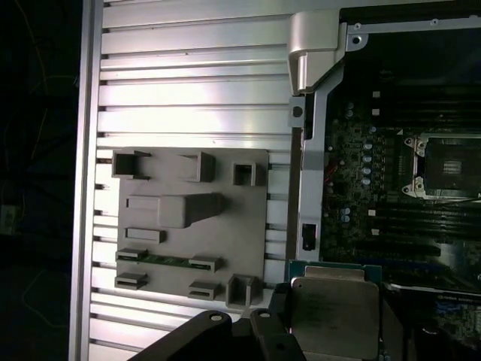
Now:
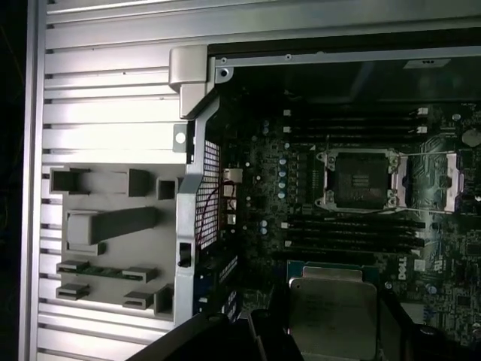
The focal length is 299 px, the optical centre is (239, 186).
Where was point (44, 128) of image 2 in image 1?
[99, 110]
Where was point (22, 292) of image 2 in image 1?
[74, 281]
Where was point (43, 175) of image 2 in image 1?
[98, 159]
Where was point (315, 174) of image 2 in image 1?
[402, 160]
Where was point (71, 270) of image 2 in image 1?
[131, 258]
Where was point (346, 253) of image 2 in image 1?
[434, 243]
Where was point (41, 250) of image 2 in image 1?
[94, 237]
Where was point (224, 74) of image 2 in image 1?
[356, 41]
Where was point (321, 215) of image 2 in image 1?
[408, 203]
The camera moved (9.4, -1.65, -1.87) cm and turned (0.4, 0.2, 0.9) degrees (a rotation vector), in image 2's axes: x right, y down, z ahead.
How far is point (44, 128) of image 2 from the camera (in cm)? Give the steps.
Match in image 1: (99, 110)
Lens distortion: small
With the camera's turn undone = (99, 110) rotated by (-0.4, -0.2, -0.9) degrees = (97, 114)
Shift in x = 97 - 44 = 53 px
Pixels from centre = 97 - 239 = -142 px
Depth = (focal length × move right - pixels from centre × move ahead) / shift = (299 × 9.4 - (-142) × (-1.87)) / 53 = (2810.6 - 265.54) / 53 = 2545.06 / 53 = 48.0 cm
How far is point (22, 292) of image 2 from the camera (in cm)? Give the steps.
Match in image 1: (74, 281)
Lens distortion: small
With the camera's turn undone = (74, 281) rotated by (-0.4, -0.2, -0.9) degrees = (74, 286)
Shift in x = 74 - 22 = 52 px
Pixels from centre = 74 - 239 = -165 px
Depth = (focal length × move right - pixels from centre × move ahead) / shift = (299 × 9.4 - (-165) × (-1.87)) / 52 = (2810.6 - 308.55) / 52 = 2502.05 / 52 = 48.1 cm
